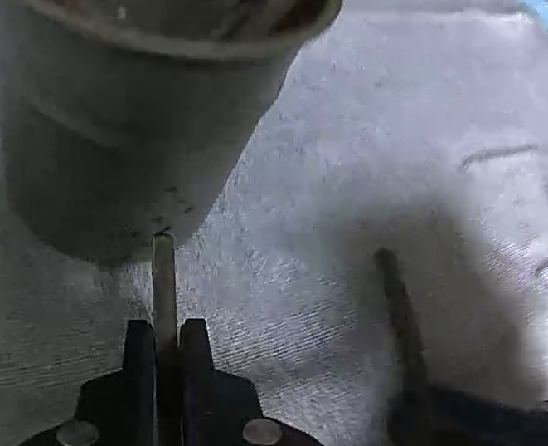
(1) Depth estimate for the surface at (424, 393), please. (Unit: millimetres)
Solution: Roughly 177 mm from the viewpoint.
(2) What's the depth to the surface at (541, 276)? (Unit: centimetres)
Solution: Roughly 24.5 cm from the viewpoint.
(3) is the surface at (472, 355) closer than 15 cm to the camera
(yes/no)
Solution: No
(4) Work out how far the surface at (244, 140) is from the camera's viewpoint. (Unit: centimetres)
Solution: Roughly 12.3 cm from the viewpoint.
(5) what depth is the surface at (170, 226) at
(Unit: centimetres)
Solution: 14.1 cm.
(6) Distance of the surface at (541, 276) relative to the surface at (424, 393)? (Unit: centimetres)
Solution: Roughly 11.5 cm in a straight line.
